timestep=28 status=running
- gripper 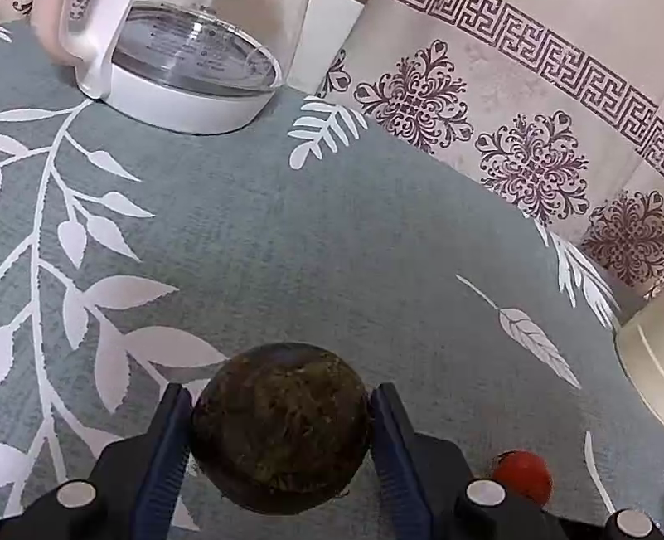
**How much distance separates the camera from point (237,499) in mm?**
109 millimeters.

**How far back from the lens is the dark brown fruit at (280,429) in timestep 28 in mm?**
Around 106 millimeters.

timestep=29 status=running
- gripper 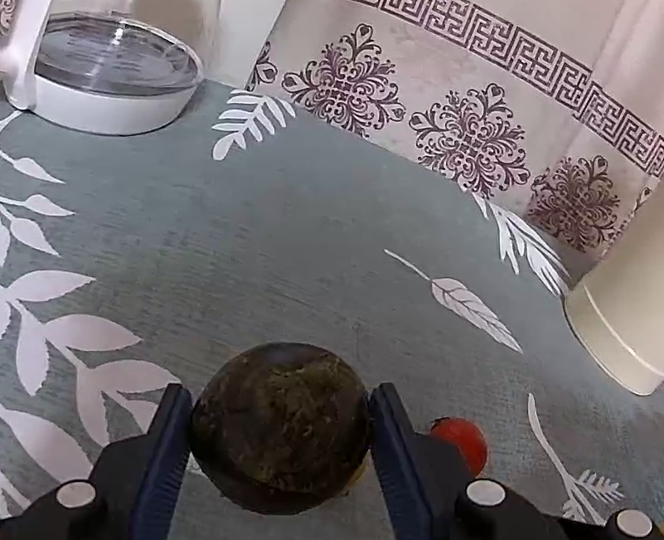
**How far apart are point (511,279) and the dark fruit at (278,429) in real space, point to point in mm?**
Roughly 346 millimeters in a straight line.

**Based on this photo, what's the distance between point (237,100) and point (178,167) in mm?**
Just about 142 millimeters.

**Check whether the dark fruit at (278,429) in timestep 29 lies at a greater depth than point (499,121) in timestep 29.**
No.

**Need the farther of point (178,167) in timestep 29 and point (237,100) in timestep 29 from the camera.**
That would be point (237,100) in timestep 29.

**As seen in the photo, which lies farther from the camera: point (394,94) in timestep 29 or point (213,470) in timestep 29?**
The farther one is point (394,94) in timestep 29.

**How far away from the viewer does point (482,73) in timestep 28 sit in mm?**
Roughly 483 millimeters.

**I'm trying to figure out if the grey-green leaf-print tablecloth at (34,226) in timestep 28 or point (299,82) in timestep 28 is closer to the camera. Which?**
The grey-green leaf-print tablecloth at (34,226) in timestep 28, I think.

